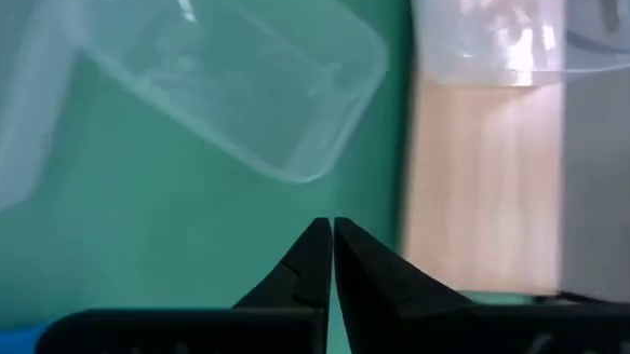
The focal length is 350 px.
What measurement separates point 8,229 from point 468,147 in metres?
0.394

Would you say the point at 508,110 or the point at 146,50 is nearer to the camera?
the point at 146,50

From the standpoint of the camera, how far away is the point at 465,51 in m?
0.359

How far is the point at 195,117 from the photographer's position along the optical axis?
0.303m

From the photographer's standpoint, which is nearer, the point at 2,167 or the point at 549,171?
the point at 2,167

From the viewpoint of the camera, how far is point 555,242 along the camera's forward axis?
0.385 metres

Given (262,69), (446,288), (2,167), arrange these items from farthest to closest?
(262,69) → (2,167) → (446,288)

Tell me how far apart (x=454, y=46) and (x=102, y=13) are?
1.055 feet

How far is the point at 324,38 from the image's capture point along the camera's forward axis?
35.3 cm

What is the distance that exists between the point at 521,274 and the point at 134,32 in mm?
431

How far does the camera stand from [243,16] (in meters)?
0.325

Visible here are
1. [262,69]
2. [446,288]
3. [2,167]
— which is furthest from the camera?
[262,69]

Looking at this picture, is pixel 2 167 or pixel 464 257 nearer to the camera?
pixel 2 167

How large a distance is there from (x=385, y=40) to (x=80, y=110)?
295 mm

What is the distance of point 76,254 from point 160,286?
6.7cm

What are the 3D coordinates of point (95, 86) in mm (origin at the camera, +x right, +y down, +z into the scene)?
(-176, -72, 278)

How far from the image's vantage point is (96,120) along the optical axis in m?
0.276

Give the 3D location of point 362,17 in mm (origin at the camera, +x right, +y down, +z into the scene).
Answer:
(50, -167, 370)

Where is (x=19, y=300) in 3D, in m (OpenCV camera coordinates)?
(-0.214, 0.090, 0.249)

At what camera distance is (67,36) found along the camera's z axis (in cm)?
27.3

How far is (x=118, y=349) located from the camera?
0.035 m

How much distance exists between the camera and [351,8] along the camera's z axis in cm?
36.7

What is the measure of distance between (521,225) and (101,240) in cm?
39.3
